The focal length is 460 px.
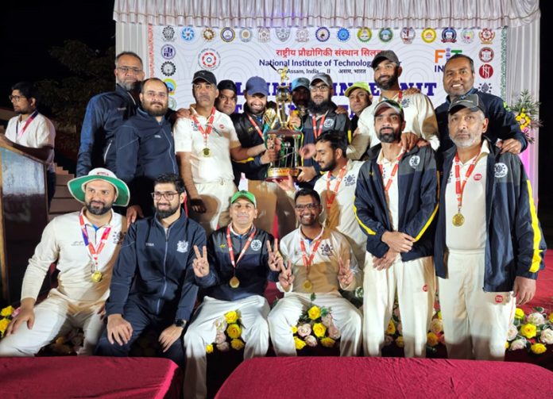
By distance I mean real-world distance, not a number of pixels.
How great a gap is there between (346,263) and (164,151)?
6.14 feet

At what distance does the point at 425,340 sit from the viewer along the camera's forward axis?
3279 millimetres

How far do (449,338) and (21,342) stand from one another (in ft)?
10.0

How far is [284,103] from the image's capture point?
3.87 meters

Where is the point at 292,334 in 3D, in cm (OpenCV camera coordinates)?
(12, 102, 347)

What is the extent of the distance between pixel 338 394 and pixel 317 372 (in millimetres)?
237

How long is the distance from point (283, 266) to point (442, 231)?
4.00 feet

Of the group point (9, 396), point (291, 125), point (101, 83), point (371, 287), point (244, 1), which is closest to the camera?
point (9, 396)

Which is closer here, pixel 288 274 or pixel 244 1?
pixel 288 274

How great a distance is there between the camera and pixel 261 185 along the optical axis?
473 cm

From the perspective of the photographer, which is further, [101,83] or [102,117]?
[101,83]

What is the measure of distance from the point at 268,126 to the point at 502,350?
259 cm

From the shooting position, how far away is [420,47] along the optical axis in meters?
7.00

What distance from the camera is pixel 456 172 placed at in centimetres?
324

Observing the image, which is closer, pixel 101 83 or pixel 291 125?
pixel 291 125

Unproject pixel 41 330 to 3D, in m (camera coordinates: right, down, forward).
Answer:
(-1.72, 0.96, 3.35)

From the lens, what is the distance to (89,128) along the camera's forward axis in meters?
4.11

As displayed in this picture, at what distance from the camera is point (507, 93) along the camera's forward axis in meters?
7.05

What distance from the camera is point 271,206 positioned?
15.5 feet

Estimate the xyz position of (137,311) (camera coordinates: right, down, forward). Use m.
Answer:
(-1.05, 0.85, 3.45)

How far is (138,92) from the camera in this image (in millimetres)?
4336

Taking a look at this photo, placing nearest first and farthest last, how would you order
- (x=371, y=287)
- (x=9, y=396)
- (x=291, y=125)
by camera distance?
(x=9, y=396) < (x=371, y=287) < (x=291, y=125)

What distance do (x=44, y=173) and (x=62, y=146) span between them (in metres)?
7.98
